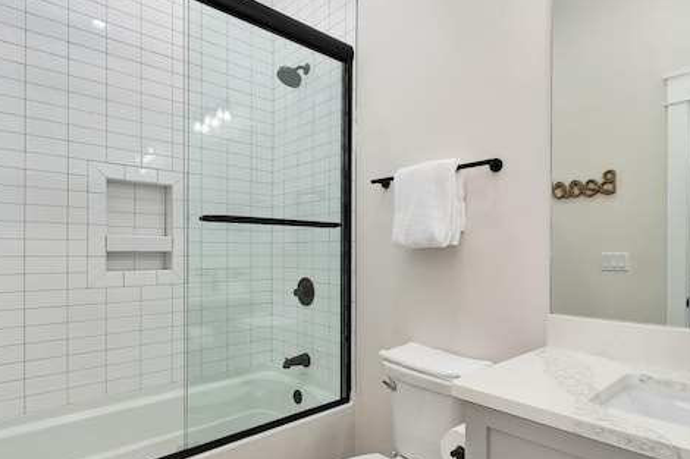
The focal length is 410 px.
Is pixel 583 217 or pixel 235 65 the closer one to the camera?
pixel 583 217

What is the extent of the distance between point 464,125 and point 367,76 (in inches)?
25.0

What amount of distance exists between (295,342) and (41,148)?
1.37 meters

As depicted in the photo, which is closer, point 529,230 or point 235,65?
point 529,230

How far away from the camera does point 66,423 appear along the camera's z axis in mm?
1775

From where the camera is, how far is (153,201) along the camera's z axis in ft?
6.92

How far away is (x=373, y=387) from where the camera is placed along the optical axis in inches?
71.1

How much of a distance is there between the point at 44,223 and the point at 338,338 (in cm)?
136

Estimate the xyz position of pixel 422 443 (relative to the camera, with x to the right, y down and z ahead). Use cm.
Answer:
(27, 74, 133)

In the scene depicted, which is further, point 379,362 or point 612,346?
point 379,362

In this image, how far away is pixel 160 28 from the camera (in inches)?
84.8

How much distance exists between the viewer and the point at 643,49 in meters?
1.11

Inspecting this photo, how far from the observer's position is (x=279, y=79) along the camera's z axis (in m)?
1.91

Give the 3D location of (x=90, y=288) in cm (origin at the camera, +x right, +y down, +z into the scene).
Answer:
(-115, 27, 190)

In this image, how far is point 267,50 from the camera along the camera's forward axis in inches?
72.7

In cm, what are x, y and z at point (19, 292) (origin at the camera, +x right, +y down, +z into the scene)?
(-134, 27, 176)

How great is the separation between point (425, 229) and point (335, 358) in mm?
850

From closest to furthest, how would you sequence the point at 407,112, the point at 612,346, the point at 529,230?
the point at 612,346
the point at 529,230
the point at 407,112

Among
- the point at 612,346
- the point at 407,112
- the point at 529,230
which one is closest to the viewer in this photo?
the point at 612,346

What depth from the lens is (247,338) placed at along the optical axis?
180 centimetres

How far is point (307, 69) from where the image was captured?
1949 millimetres

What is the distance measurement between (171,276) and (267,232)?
0.63m

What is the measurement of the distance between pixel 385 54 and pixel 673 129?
116cm
